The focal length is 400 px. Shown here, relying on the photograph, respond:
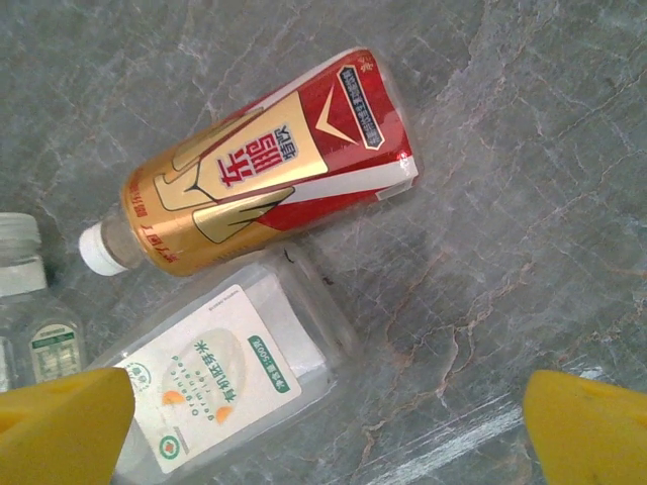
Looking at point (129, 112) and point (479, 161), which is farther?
point (129, 112)

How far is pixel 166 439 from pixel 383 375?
119mm

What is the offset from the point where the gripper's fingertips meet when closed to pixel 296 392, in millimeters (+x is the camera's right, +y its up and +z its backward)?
(-15, -36, -89)

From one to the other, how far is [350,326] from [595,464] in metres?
0.156

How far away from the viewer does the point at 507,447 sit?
0.215 metres

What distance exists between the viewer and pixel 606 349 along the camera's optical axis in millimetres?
207

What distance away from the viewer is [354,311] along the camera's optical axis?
0.758ft

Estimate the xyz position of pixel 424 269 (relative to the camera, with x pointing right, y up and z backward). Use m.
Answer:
(0.055, -0.017, -0.224)

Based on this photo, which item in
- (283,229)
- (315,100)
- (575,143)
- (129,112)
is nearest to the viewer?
(315,100)

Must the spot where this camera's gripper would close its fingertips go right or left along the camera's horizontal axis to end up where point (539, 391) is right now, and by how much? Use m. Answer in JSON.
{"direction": "right", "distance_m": 0.047}

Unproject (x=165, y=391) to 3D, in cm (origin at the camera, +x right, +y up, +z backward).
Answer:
(-8.1, -7.6, -19.7)

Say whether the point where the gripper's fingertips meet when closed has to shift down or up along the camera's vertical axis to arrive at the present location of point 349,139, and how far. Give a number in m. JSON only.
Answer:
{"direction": "up", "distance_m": 0.077}

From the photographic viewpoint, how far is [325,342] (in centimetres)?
18.4

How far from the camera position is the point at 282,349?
0.185 metres

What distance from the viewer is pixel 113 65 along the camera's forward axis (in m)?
0.262

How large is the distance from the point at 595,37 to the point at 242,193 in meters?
0.204

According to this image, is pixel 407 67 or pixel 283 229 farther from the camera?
pixel 407 67

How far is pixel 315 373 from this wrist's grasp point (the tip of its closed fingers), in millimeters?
93

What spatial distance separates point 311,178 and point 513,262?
124 mm

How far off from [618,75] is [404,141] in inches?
5.38

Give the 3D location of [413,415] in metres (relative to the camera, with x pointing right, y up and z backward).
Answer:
(0.049, -0.101, -0.225)

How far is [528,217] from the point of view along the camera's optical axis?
0.215 m

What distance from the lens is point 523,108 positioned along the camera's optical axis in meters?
0.215

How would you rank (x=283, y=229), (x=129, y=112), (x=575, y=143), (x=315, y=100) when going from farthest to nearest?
(x=129, y=112) > (x=575, y=143) > (x=283, y=229) > (x=315, y=100)

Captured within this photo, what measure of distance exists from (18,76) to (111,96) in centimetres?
7.7

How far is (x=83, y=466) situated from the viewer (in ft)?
0.252

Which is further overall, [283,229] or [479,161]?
[479,161]
